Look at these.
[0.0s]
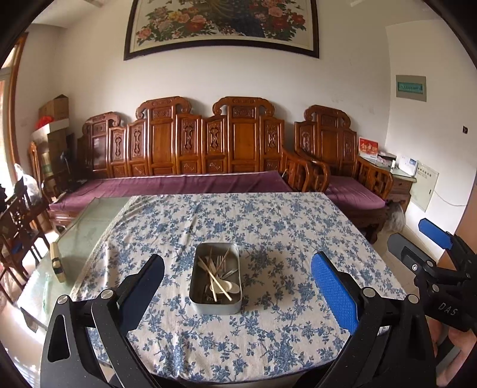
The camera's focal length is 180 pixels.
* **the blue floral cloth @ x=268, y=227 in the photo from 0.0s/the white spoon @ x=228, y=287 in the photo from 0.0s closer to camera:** The white spoon
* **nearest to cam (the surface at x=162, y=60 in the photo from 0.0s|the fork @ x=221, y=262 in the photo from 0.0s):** The fork @ x=221, y=262 in the photo from 0.0s
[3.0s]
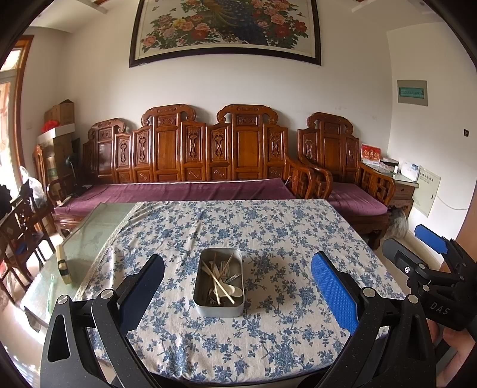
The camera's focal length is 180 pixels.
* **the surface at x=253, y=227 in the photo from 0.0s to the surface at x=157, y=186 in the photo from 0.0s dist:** 90.3 cm
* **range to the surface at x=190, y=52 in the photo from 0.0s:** 114.4 cm
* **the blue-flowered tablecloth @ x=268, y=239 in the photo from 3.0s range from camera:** 67.5 cm
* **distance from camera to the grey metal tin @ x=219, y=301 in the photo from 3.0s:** 37.9 cm
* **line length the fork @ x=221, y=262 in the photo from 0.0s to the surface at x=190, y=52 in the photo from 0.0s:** 163.6 cm
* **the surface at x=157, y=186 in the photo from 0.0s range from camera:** 126.7 cm
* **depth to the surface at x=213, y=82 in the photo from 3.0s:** 132.3 cm
